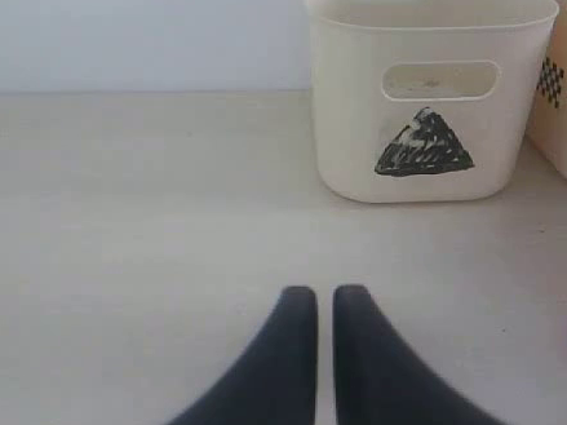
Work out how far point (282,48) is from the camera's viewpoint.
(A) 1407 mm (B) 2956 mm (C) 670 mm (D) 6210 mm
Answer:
C
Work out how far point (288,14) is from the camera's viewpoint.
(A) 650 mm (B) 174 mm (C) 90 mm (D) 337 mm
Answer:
A
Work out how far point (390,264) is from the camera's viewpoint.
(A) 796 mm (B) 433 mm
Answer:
B
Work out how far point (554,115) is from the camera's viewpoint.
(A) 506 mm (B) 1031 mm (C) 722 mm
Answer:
A
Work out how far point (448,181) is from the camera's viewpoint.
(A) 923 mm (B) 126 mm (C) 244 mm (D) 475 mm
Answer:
D
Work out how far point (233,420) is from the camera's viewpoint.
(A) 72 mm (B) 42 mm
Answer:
A
